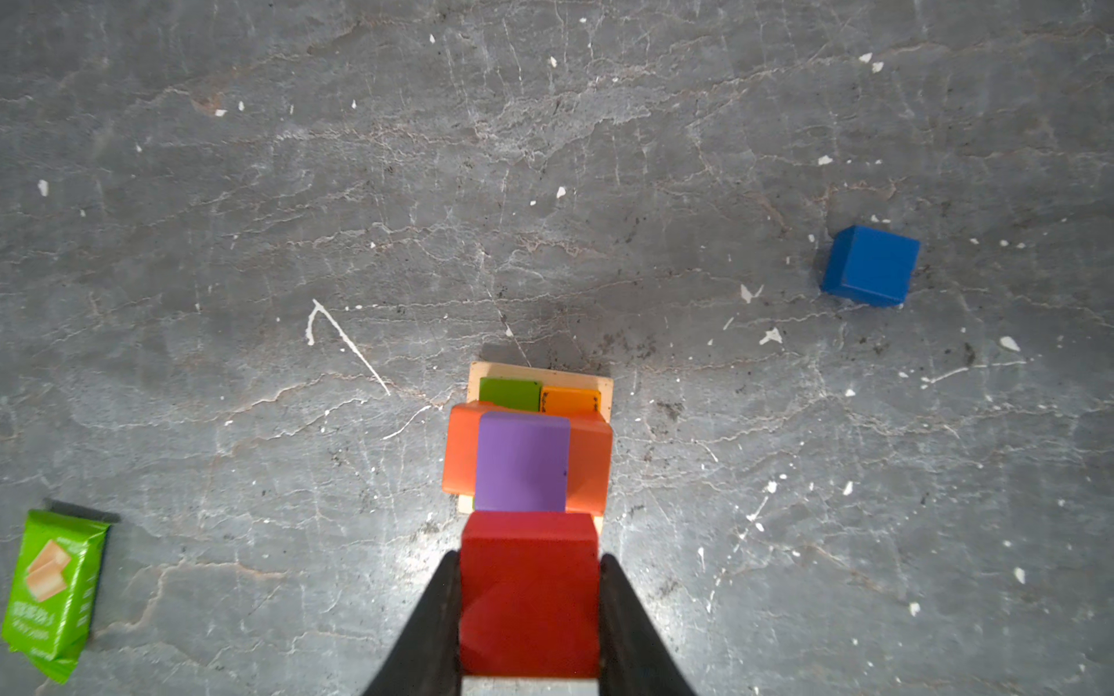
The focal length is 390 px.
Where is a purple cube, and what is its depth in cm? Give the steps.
Pixel: (524, 441)
Edges: (476, 460), (567, 464)
Apparent size = sqrt((567 - 476)**2 + (464 - 460)**2) = 91 px
Physical size ~ 2.9 cm
Depth = focal length * physical size / apparent size = 390 * 2.9 / 91 = 12.4 cm
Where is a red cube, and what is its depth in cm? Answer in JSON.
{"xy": [528, 554], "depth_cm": 8.5}
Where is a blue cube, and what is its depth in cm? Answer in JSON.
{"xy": [872, 262], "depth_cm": 18.6}
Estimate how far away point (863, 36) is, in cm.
20.3
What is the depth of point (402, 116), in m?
0.227
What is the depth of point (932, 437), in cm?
19.5
